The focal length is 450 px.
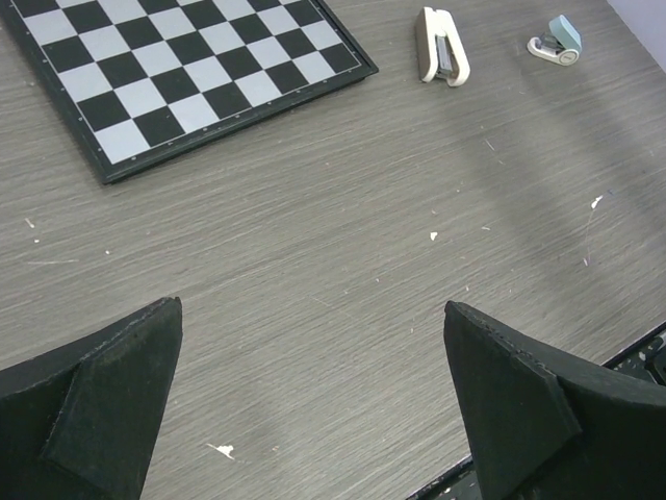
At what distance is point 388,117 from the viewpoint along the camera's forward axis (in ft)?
1.663

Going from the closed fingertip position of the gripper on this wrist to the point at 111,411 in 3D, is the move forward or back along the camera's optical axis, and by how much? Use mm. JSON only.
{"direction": "back", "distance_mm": 52}

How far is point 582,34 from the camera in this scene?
2.184ft

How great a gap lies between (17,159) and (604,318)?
58.9 centimetres

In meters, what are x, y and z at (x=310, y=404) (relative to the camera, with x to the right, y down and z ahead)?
(-0.019, 0.127, 0.368)

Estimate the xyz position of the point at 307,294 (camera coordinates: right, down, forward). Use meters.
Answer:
(-0.023, 0.040, 0.404)

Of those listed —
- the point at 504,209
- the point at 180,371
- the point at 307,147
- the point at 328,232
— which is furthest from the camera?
the point at 504,209

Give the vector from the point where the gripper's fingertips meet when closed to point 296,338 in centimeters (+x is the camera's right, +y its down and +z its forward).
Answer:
(-2.5, 5.7, 23.7)

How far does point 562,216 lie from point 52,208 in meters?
0.522

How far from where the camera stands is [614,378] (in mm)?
84

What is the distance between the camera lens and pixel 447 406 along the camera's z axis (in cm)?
39.9

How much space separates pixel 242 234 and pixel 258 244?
0.017 meters

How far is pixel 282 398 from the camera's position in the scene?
0.364 m

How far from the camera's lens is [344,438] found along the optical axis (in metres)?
0.366

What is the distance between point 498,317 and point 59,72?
18.61 inches

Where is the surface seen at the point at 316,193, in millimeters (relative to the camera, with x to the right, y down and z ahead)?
(-16, -56, 445)

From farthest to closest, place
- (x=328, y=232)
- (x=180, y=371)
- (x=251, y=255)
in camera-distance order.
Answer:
(x=328, y=232) > (x=251, y=255) > (x=180, y=371)

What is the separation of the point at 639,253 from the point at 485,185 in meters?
0.204

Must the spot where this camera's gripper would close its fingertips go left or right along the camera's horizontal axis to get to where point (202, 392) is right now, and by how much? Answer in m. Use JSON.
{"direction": "left", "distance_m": 0.096}

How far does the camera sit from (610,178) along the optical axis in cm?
56.7

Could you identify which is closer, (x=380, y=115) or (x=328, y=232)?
(x=328, y=232)

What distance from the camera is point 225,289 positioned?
1.264 feet

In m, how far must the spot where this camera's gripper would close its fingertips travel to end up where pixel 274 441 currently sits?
0.244

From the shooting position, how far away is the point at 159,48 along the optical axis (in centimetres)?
43.5

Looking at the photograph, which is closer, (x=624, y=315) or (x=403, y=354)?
(x=403, y=354)

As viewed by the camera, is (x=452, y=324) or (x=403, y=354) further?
(x=403, y=354)

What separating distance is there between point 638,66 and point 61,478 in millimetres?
837
